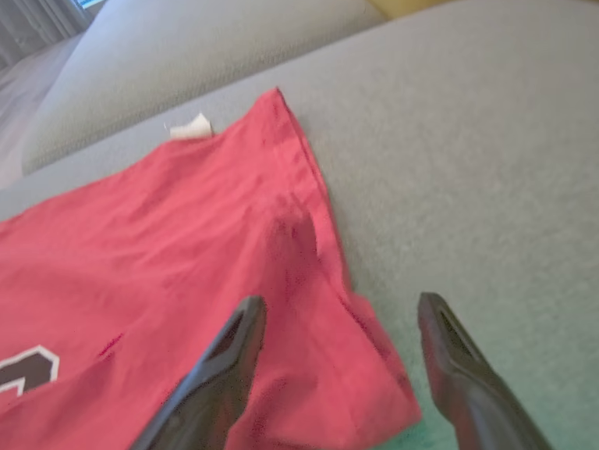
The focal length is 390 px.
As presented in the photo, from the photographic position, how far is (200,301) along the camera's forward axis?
0.502 ft

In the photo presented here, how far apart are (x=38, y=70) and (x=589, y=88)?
10.712ft

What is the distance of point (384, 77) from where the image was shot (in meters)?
0.281

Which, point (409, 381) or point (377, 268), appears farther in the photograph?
point (377, 268)

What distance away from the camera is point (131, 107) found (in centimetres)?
53.6

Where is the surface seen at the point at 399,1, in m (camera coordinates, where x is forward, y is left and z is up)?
(0.537, -0.134, 0.296)

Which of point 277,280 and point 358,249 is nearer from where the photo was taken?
point 277,280

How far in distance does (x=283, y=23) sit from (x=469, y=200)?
0.463 m

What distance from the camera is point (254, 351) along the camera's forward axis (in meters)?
0.093

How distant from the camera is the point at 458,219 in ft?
0.543

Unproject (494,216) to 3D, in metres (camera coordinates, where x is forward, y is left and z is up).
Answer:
(0.161, -0.084, 0.004)

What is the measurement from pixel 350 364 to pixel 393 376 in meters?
0.014

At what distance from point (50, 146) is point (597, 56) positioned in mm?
598

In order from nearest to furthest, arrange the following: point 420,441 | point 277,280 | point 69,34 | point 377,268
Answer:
point 420,441 → point 277,280 → point 377,268 → point 69,34

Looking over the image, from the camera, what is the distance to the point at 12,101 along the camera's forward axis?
238.9 cm

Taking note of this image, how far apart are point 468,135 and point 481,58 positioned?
0.094 m

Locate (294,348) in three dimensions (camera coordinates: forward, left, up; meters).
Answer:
(0.129, 0.002, -0.042)

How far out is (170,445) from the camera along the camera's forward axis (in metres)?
0.063

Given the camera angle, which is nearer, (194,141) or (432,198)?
(432,198)

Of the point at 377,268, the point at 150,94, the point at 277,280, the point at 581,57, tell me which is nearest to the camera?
the point at 277,280

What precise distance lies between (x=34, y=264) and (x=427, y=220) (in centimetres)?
20.9

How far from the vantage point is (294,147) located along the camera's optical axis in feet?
0.754

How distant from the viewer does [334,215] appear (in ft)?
0.620
